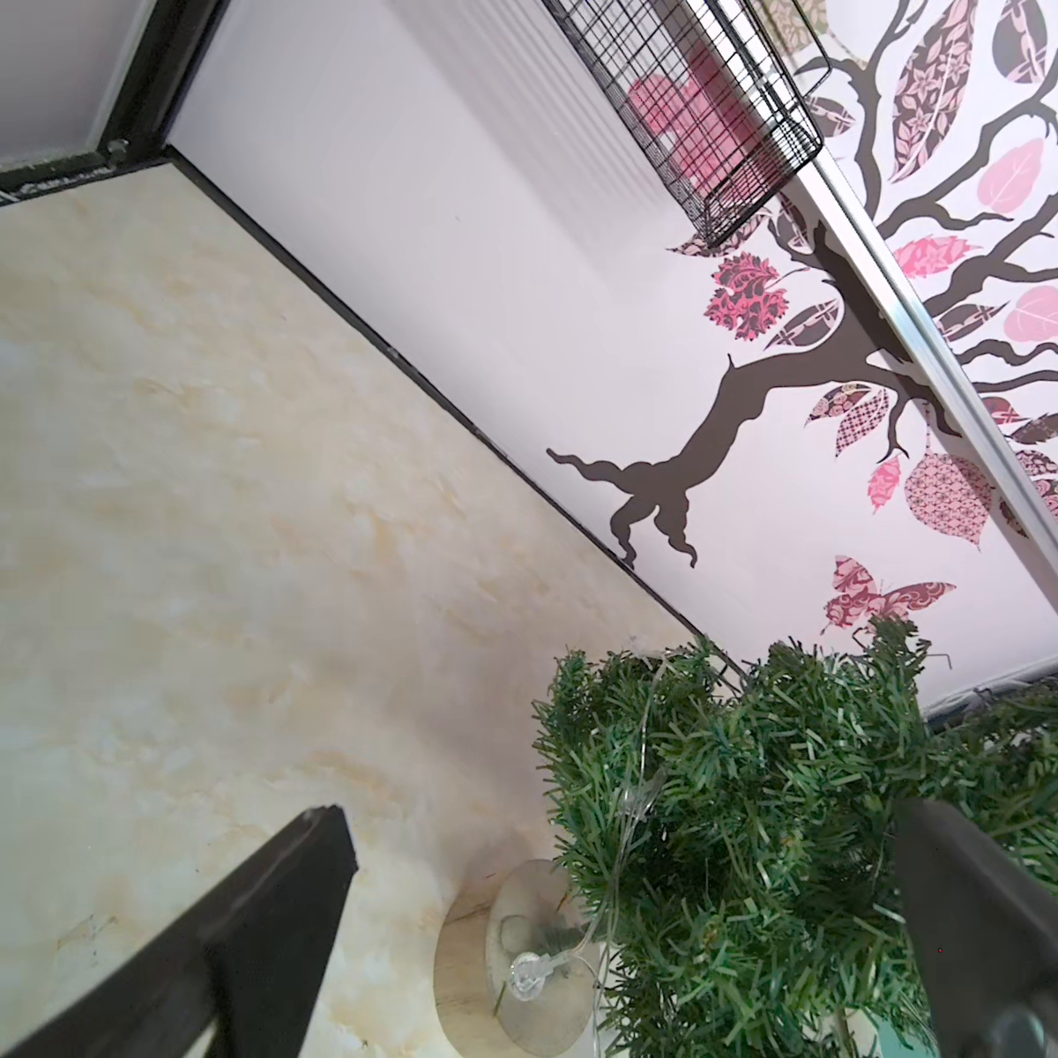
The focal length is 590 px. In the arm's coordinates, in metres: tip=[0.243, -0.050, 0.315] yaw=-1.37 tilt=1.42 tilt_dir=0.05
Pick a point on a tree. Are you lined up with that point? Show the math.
Tree: at (755, 824)
Where the gripper would land, going straight down: below the image
Offset right in the image ≈ 0.130 m
Offset up in the image ≈ 0.062 m
Image right, in the arm's axes = (cos(yaw), sin(yaw)) = (cos(-1.37), sin(-1.37)) = (0.199, -0.980)
Image up, in the arm's axes = (-sin(yaw), cos(yaw)) = (0.980, 0.199)
Move = offset right × image right + offset up × image up = 0.130 × (0.199, -0.980) + 0.062 × (0.980, 0.199) = (0.087, -0.115) m
Goal = tip + move = (0.243, -0.050) + (0.087, -0.115) = (0.330, -0.165) m
Distance to move = √(0.087² + (-0.115)²) = 0.144 m
Lined up (within 0.02 m)? 0.144 ≥ 0.02, so no
